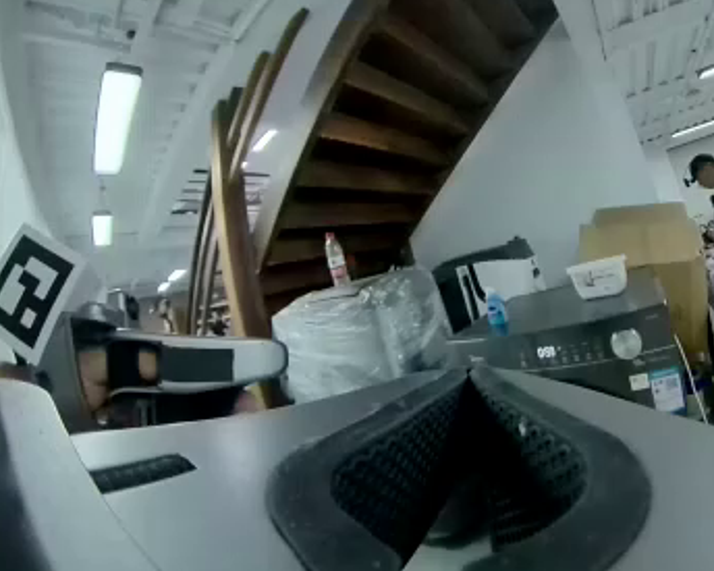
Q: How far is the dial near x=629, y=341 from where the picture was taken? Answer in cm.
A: Roughly 48.5 cm
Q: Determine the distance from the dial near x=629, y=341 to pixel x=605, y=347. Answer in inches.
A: Roughly 2.3 in
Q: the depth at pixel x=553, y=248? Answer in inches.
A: Roughly 69.6 in
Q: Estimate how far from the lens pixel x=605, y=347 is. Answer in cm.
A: Roughly 53.6 cm
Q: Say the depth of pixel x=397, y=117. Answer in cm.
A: Roughly 158.7 cm
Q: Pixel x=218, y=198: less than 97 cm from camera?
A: Nope
